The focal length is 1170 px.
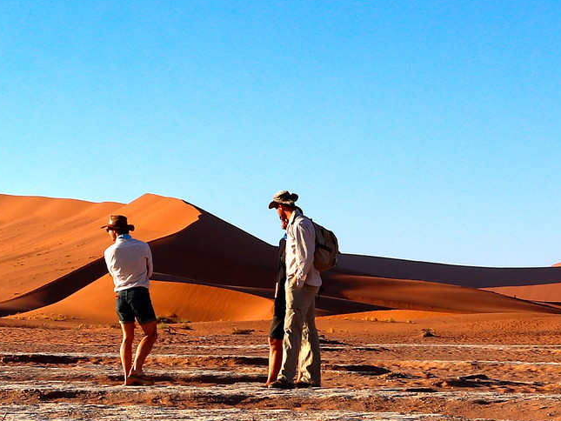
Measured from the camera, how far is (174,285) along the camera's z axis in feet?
107

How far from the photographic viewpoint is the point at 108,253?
1118 centimetres

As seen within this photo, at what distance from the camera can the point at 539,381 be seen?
47.2 feet

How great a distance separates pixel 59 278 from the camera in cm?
4088

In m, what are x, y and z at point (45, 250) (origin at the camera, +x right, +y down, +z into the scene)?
(-9.41, 1.57, 47.35)

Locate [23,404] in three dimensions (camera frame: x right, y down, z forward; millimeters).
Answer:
(-2229, 1702, 10149)

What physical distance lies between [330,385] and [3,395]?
3.54 meters

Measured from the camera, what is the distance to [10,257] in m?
47.3

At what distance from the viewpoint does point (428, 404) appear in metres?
11.2

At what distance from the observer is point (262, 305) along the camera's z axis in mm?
30728

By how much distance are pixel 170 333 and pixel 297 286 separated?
13.4m

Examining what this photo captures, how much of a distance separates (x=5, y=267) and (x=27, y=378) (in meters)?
32.9

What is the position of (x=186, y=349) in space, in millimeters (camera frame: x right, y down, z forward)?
(-1462, 2175, 18702)

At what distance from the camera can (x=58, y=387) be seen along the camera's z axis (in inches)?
456

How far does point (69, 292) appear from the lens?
40104 millimetres
